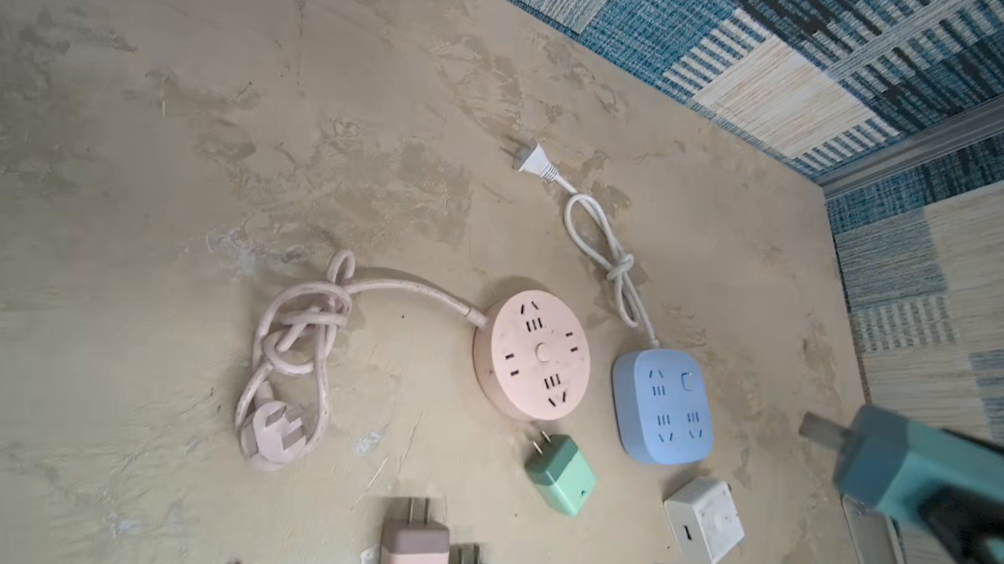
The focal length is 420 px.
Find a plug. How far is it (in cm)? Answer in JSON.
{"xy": [562, 476], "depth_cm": 32.7}
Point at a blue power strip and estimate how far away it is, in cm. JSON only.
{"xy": [662, 408], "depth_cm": 38.7}
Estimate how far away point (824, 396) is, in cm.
57.3
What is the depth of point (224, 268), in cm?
28.2
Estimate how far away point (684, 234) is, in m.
0.516
